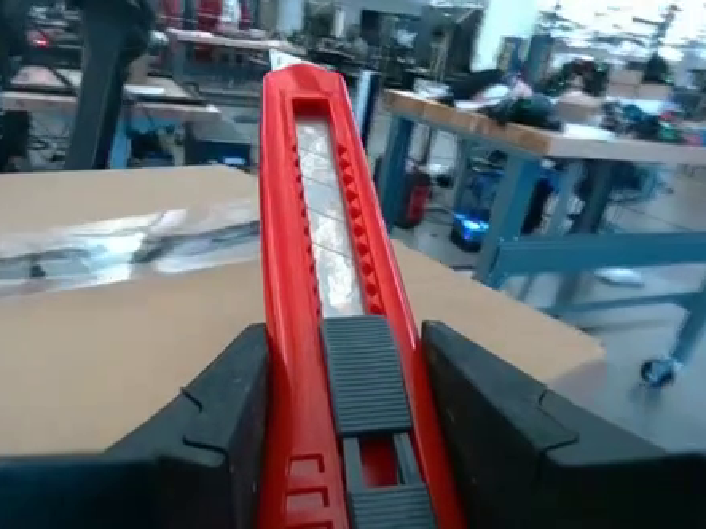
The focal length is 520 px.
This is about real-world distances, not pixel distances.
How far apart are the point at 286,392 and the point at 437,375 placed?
0.027 meters

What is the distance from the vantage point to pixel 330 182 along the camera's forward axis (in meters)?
0.127

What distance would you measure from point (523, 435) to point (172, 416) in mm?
45

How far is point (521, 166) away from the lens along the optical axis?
135.0cm

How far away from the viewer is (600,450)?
0.064 metres

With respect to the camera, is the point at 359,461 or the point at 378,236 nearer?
the point at 359,461

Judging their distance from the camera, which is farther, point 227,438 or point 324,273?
point 324,273

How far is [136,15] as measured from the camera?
0.570m

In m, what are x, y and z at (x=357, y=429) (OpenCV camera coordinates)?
(0.001, 0.026, 0.081)

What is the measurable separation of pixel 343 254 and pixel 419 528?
56 mm

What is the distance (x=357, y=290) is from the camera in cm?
10.6

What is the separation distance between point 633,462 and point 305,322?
0.058 meters

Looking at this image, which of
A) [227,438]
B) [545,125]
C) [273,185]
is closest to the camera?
[227,438]

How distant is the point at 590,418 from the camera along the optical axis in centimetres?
7.2

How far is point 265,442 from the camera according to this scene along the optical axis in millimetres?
83

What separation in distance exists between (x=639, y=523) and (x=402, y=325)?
0.055m

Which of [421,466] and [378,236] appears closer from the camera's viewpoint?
[421,466]

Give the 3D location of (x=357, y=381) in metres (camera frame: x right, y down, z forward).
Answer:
(0.001, 0.020, 0.087)

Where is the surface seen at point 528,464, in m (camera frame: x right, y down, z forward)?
(0.022, 0.025, 0.066)

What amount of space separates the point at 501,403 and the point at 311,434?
1.14 inches

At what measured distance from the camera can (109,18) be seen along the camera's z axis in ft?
1.830

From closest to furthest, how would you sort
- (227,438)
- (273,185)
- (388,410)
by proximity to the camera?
1. (227,438)
2. (388,410)
3. (273,185)

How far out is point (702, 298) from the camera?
85.49 inches
